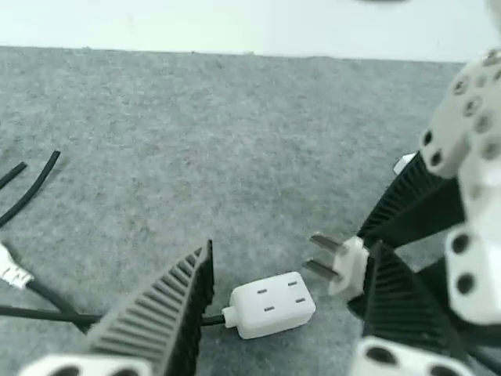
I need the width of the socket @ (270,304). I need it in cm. roughly 3.3 cm
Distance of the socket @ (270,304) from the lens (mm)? roughly 217 mm
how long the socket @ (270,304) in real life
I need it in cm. roughly 5.6 cm
